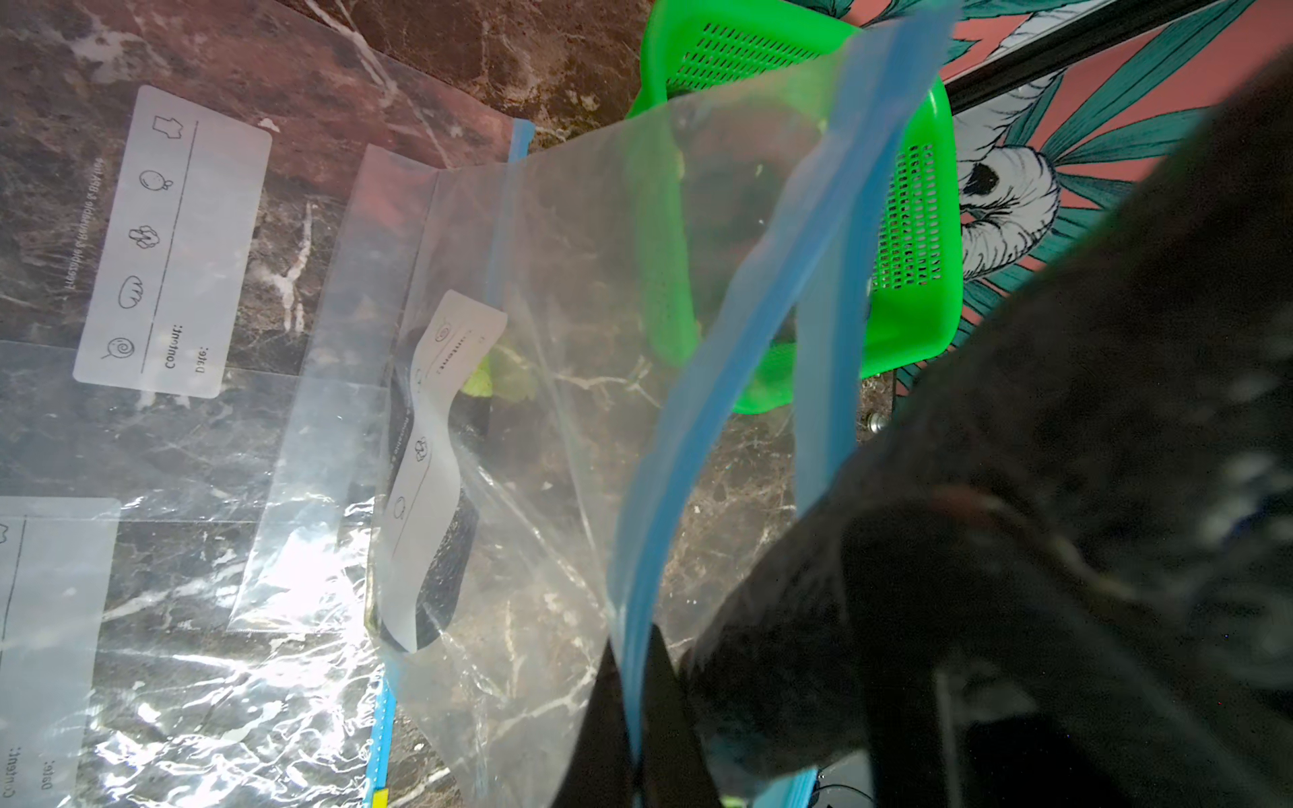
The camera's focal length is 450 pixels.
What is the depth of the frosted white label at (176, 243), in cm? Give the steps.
Real span ≈ 13.9 cm
Opposite edges: (144, 390), (206, 109)
Apparent span = √((206 - 144)² + (390 - 109)²) = 288 px
Depth = focal length × real span / apparent span = 450 × 13.9 / 288 = 21.7 cm
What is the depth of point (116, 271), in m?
0.219
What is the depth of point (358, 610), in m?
0.274
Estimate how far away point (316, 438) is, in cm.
26.2
